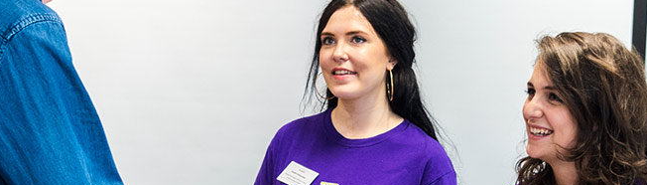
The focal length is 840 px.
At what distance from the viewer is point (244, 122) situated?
10.3 feet

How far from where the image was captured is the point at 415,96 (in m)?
2.12

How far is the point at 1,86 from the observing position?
3.77ft

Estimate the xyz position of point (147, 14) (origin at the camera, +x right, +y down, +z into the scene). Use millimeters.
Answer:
(-661, -292, 3139)

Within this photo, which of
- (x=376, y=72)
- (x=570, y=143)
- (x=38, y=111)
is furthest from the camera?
(x=376, y=72)

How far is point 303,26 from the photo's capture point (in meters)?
3.10

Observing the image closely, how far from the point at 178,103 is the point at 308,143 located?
3.89 feet

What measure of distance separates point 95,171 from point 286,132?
3.01 feet

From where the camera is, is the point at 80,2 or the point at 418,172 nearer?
the point at 418,172

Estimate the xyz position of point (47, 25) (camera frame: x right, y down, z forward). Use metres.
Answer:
(-0.40, -0.10, 1.21)

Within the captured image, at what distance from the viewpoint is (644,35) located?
115 inches

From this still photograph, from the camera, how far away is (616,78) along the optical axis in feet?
5.57

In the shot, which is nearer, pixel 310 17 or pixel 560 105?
pixel 560 105

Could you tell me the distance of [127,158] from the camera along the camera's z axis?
3172 millimetres

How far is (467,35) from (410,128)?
1039 mm

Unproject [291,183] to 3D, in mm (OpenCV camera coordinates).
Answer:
(-78, 216, 2010)

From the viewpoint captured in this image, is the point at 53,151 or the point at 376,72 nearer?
the point at 53,151

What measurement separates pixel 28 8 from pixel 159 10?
1.94 meters

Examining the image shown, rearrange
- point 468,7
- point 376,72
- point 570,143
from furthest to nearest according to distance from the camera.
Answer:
1. point 468,7
2. point 376,72
3. point 570,143

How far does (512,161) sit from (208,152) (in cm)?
111

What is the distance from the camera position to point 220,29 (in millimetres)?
3115

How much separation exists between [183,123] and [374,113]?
1270mm

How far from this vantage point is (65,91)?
1217 millimetres
